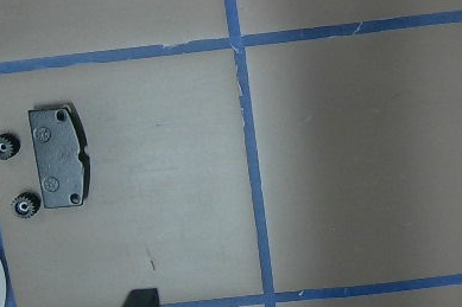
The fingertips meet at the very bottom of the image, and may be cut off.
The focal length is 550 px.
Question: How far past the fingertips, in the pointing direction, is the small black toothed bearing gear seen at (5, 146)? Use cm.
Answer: 31.9 centimeters

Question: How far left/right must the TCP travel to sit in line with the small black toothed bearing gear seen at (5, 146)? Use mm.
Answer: 256 millimeters to the left

